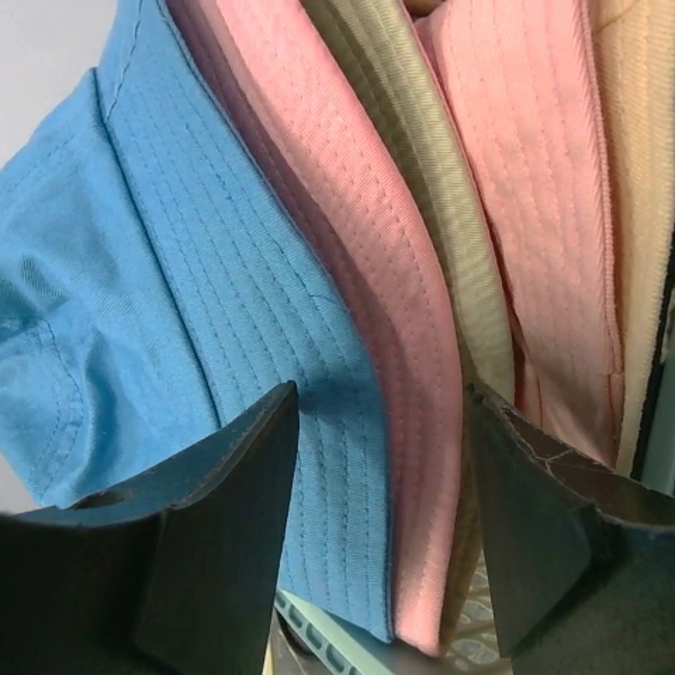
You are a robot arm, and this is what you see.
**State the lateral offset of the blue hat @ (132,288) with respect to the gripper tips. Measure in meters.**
0.072 meters to the left

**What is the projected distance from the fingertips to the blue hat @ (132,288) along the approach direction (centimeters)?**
3.0 centimeters

